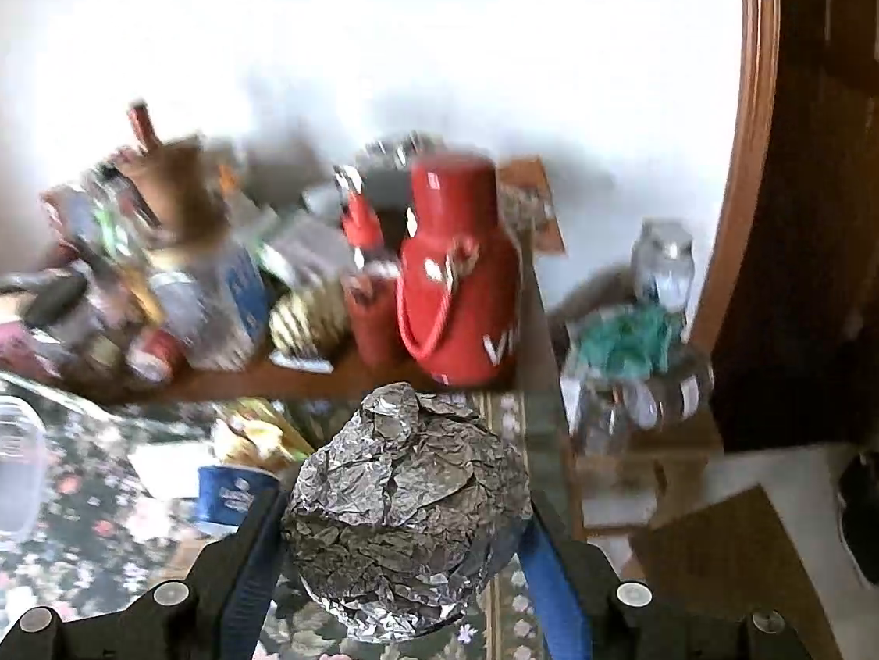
To pick up the red flask, how wide is it across? A rough figure will do. Tell me briefly.
Maybe 9 cm.

Estimate depth: the red flask. A rough figure will do. Tell me briefly.
Around 34 cm.

